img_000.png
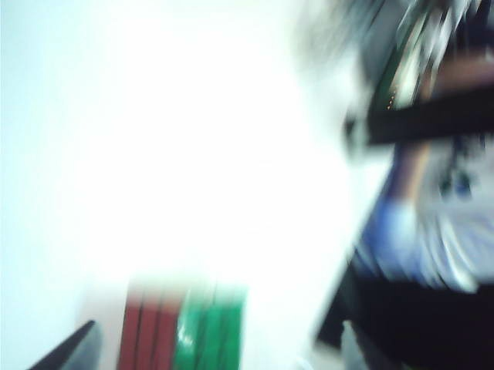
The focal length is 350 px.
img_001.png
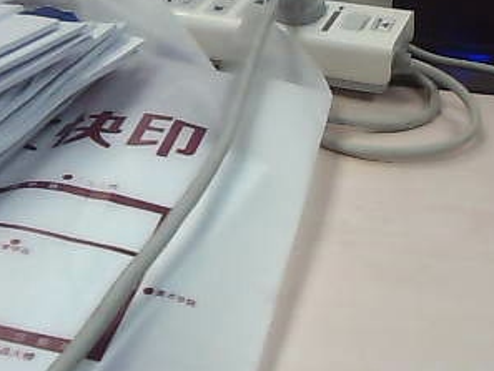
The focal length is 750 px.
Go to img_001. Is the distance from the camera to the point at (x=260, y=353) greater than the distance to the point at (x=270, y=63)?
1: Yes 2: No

2

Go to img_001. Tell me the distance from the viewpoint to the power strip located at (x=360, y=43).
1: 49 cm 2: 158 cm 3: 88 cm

1

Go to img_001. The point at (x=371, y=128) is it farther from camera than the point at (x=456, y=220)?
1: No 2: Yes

2

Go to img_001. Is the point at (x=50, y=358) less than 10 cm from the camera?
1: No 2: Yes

1

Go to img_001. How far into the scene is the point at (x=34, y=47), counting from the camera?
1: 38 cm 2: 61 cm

1

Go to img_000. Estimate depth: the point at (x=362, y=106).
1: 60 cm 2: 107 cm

1

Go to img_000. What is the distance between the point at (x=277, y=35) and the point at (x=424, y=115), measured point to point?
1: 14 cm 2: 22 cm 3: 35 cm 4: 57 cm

2

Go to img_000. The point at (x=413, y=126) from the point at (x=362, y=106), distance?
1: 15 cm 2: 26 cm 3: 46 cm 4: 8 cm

1

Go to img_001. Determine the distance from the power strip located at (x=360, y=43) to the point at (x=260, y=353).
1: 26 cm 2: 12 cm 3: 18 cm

1

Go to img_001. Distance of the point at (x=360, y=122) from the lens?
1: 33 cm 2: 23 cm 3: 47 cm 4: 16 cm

3

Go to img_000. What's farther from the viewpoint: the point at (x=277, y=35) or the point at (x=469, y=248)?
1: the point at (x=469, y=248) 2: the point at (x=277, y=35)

1

